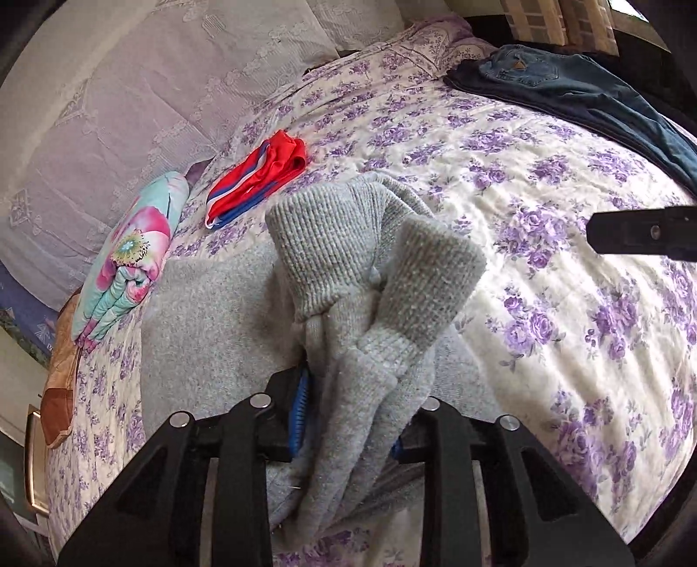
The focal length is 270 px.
nearer of the point at (419, 307) and the point at (178, 252) = point at (419, 307)
the bed at (545, 305) depth estimate (centimeters) = 14
the point at (438, 310) camera depth (centimeters) = 8
